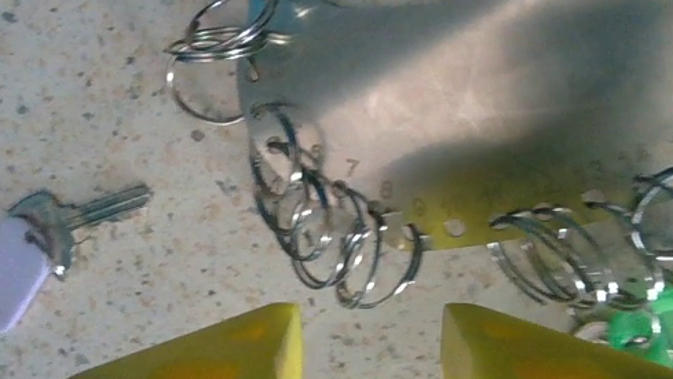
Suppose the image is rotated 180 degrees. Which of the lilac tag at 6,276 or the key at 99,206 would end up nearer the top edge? the lilac tag
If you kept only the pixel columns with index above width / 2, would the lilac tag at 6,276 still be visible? no
